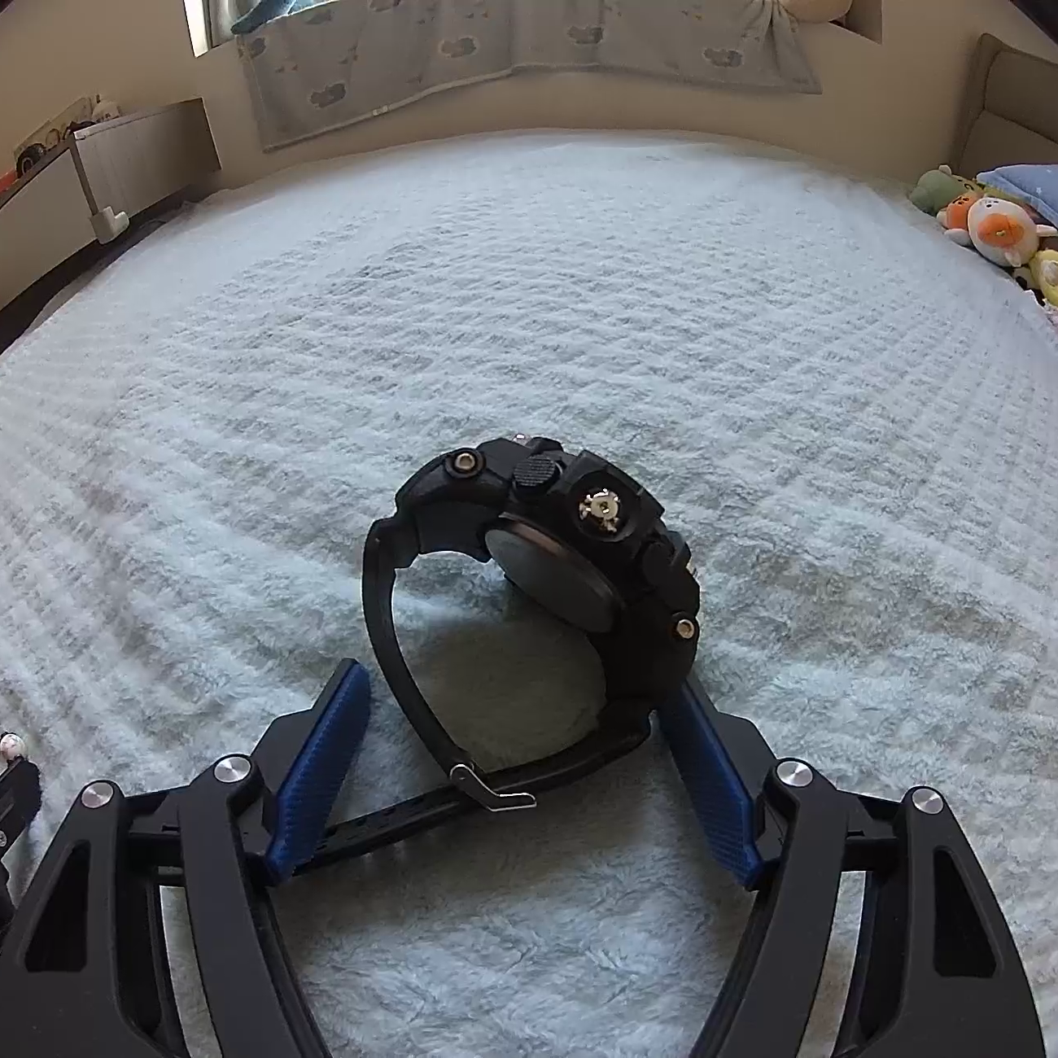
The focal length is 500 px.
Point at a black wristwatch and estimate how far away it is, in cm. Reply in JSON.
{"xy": [566, 523], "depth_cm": 8.5}
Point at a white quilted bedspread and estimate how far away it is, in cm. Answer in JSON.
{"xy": [118, 560], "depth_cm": 14.0}
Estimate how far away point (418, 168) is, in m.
0.476
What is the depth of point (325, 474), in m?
0.154
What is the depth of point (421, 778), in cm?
9.7
